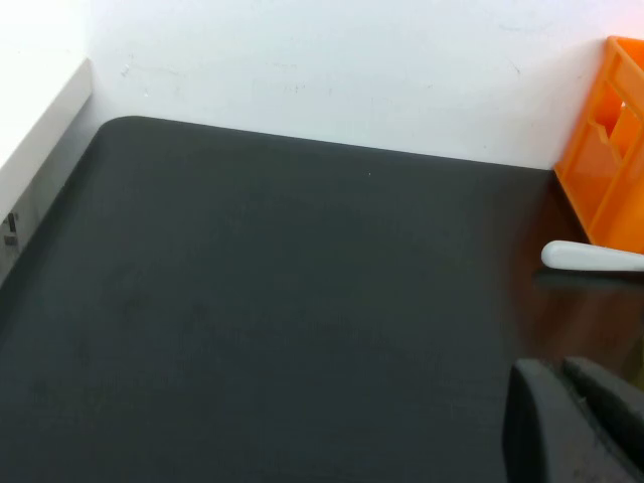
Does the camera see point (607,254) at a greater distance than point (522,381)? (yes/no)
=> yes
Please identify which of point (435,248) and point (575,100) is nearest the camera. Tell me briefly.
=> point (435,248)
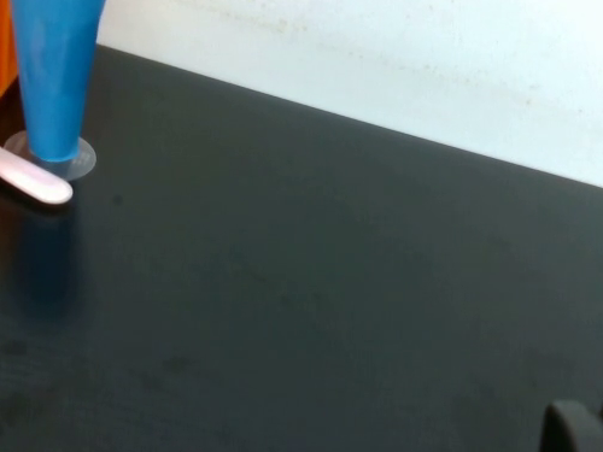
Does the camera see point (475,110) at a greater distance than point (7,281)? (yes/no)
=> yes
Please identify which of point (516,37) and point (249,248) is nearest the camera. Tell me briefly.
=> point (249,248)
